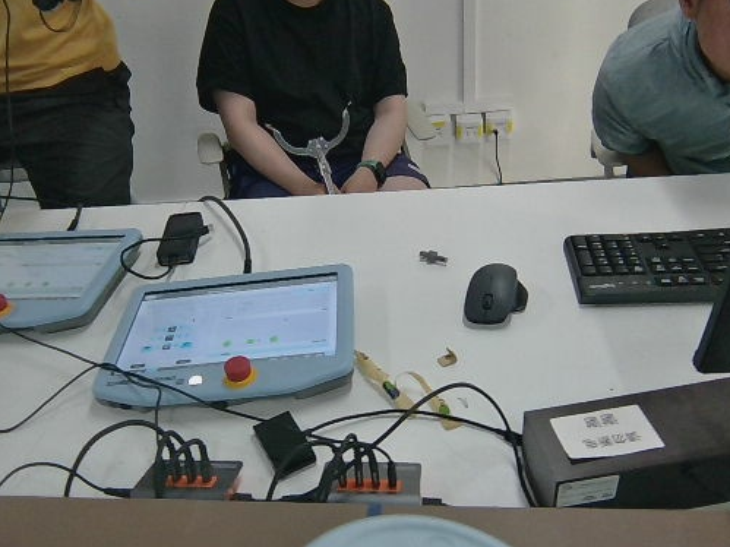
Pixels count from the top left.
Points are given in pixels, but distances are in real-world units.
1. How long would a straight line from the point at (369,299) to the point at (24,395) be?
17.2 in.
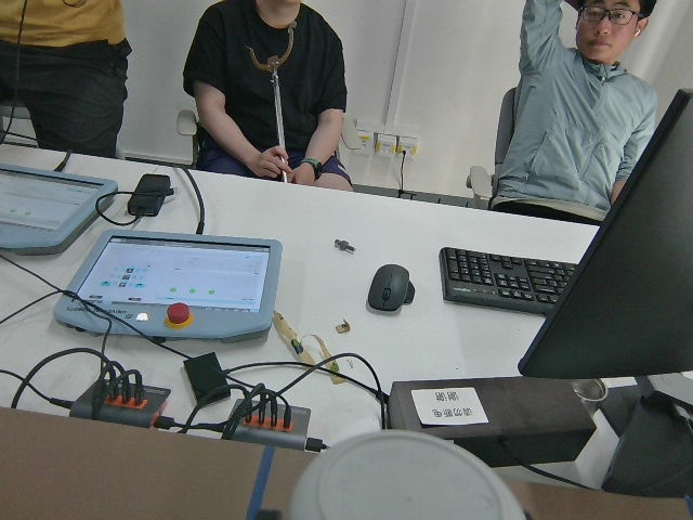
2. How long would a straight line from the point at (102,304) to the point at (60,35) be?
36.9 in.
